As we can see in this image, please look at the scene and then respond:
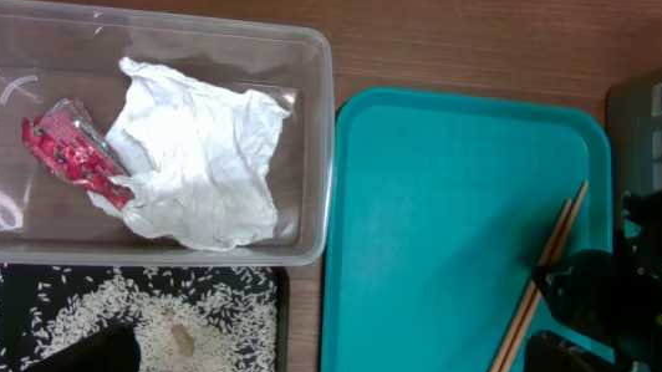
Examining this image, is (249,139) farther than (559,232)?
No

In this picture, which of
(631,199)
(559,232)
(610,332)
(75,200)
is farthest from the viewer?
(559,232)

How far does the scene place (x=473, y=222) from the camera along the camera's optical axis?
42.2cm

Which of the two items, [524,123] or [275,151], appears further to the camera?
[524,123]

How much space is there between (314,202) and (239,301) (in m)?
0.13

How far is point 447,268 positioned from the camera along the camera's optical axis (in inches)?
16.18

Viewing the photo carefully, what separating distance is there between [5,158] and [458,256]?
44.3cm

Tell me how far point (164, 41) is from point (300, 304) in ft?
0.86

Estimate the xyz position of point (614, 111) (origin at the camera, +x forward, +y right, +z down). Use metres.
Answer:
(0.455, 0.321, -0.085)

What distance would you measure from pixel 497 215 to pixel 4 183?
18.84 inches

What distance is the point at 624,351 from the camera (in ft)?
0.97

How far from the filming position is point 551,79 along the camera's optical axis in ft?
1.52

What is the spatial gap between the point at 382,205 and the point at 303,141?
0.340ft

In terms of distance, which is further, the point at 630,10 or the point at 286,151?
the point at 630,10

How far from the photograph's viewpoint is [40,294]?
35.4 centimetres

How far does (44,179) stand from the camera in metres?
0.37

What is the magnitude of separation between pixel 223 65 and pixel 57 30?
13.0 centimetres

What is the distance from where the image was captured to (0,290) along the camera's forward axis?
0.35 m

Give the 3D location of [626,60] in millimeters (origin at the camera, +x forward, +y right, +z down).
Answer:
(481, 353, -150)

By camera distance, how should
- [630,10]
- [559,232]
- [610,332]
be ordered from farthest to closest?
1. [630,10]
2. [559,232]
3. [610,332]

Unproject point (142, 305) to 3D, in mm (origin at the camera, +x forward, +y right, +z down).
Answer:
(364, -172, 109)

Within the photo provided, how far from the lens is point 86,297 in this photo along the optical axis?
1.177ft

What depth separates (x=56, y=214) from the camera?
0.37 metres
